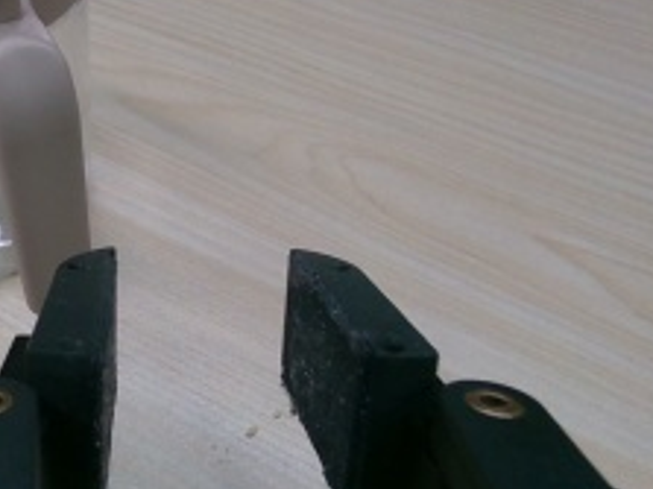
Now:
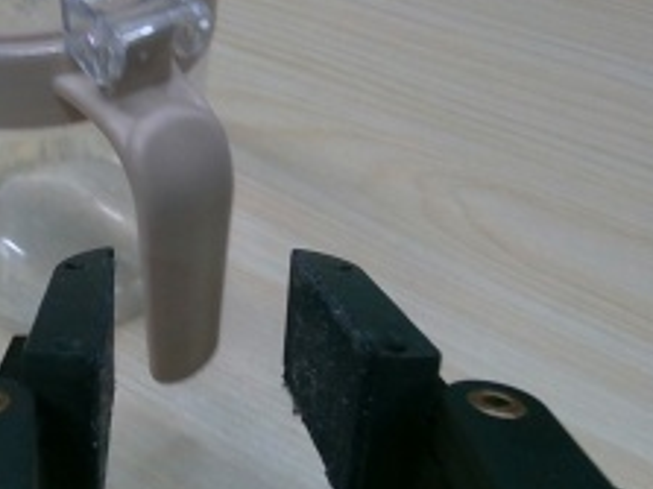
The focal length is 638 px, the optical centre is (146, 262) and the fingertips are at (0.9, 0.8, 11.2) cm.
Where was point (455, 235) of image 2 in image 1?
[339, 198]
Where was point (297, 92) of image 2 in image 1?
[204, 71]
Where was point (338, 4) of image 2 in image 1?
out of view
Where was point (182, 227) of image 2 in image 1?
[32, 149]
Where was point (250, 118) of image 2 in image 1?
[158, 94]
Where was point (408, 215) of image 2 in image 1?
[298, 180]
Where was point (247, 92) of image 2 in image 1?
[158, 70]
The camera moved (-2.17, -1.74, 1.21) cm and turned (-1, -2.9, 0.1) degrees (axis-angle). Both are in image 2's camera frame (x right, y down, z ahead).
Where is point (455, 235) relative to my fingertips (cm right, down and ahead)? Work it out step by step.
Match in image 1: (339, 198)
Lens distortion: small
Without the rotation = (339, 198) rotated by (1, 2.9, -0.1) degrees = (375, 185)
Disparity in x = 375 - 455 = -80 px
Pixels from centre = 375 - 146 = 229 px
Depth = (focal length × move right - pixels from centre × move ahead) / disparity = (638 × (-2.17) - 229 × 1.21) / (-80) = (-1384.46 - 277.09) / (-80) = -1661.55 / (-80) = 20.8 cm
Right of the camera = (x - centre x) × depth / focal length = (455 - 146) × 20.8 / 638 = 10.1 cm
Down from the camera = (y - centre y) × depth / focal length = (235 - 262) × 20.8 / 638 = -0.9 cm
Offset = (right, down, depth) - fingertips = (10.1, -0.9, 20.8) - (0.9, 0.8, 11.2) = (9.2, -1.7, 9.6) cm
If I closed now, would that point be between the fingertips? no
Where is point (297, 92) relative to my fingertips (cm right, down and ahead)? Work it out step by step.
Match in image 1: (204, 71)
Lens distortion: small
Without the rotation = (204, 71) rotated by (1, 2.9, -0.1) degrees = (237, 57)
Disparity in x = 237 - 297 = -60 px
Pixels from centre = 237 - 146 = 91 px
Depth = (focal length × move right - pixels from centre × move ahead) / disparity = (638 × (-2.17) - 91 × 1.21) / (-60) = (-1384.46 - 110.11) / (-60) = -1494.57 / (-60) = 24.9 cm
Right of the camera = (x - centre x) × depth / focal length = (297 - 146) × 24.9 / 638 = 5.9 cm
Down from the camera = (y - centre y) × depth / focal length = (92 - 262) × 24.9 / 638 = -6.6 cm
Offset = (right, down, depth) - fingertips = (5.9, -6.6, 24.9) - (0.9, 0.8, 11.2) = (5.0, -7.4, 13.7) cm
If I closed now, would that point be between the fingertips? no
